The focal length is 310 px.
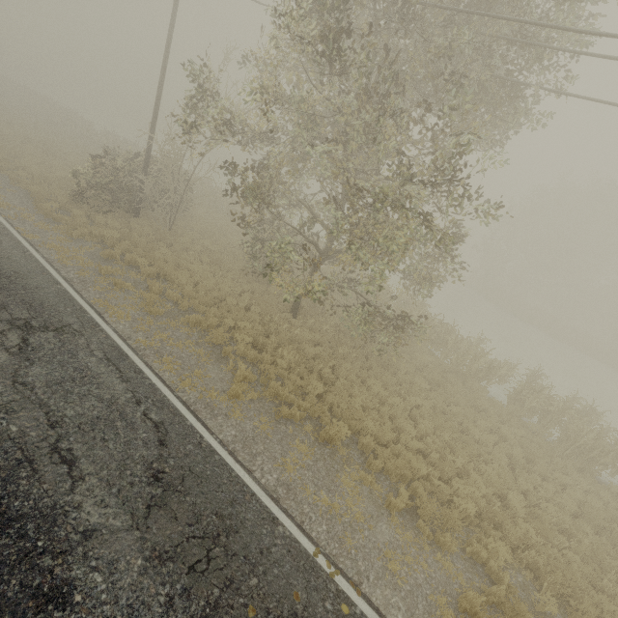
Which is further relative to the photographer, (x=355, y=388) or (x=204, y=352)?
(x=355, y=388)

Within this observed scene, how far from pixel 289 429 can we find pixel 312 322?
246 inches

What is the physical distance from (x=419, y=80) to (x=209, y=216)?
58.7 ft

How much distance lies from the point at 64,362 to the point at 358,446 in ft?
26.6

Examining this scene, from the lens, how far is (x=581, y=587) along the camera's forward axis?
25.3 feet

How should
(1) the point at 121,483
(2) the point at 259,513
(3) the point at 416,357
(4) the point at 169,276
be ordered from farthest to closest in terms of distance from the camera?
(3) the point at 416,357
(4) the point at 169,276
(2) the point at 259,513
(1) the point at 121,483

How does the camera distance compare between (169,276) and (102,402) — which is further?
(169,276)

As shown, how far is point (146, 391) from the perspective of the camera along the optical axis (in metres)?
7.84

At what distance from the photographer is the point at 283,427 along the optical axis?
28.5ft

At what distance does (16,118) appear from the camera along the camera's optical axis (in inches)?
1100

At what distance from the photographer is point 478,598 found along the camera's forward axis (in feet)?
20.2

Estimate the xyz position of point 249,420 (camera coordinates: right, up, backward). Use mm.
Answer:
(-1628, -3057, -8469)

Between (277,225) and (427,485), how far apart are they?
1401 centimetres

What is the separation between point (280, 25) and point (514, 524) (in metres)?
14.1

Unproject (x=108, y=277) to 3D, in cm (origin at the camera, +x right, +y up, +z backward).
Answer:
(-775, 121, -1195)

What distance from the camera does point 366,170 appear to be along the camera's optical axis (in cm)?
879

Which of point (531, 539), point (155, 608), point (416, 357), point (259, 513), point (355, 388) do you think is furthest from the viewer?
point (416, 357)

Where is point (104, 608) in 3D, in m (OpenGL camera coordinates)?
(-2.88, -4.22, -4.35)

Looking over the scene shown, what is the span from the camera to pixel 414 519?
7.70 metres

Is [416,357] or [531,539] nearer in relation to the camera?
[531,539]

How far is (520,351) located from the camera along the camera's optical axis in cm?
2480

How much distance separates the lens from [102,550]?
487 cm

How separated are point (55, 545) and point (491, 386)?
18323mm
